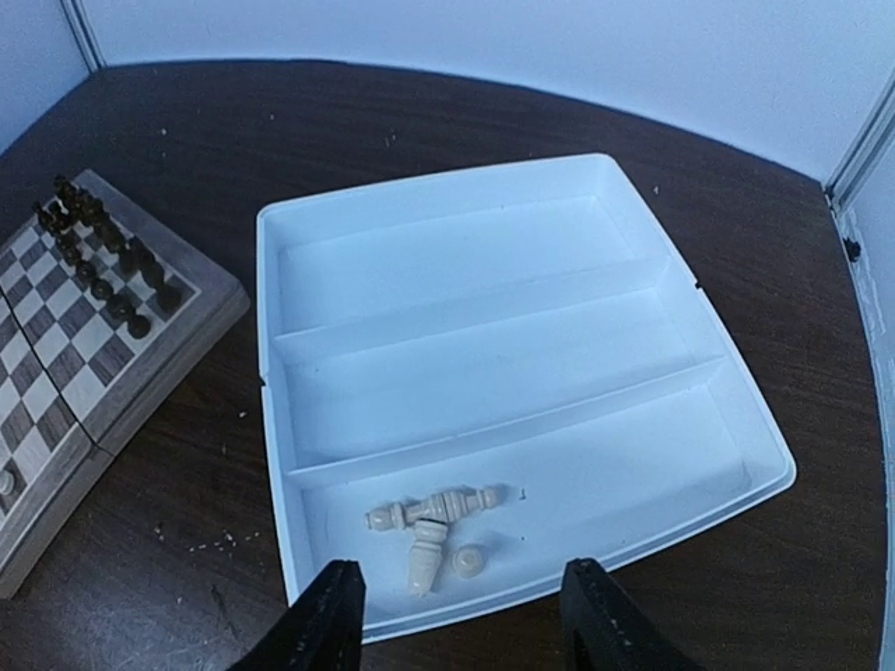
distance from fingertips to the board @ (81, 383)? A rough figure will do.

about 29 cm

To get my fingers lined up with the white tray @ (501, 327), which way and how far do I move sideways? A rough figure will do.

3 cm right

I'd like the distance from the camera to the pawn @ (137, 325). A rough figure will do.

about 26 cm

Which way should I jog the tool to line it up with the pawn @ (137, 325), left or right?

left

How far does the TCP still need to travel forward to reach the level of the white tray? A rough figure will do.

about 21 cm

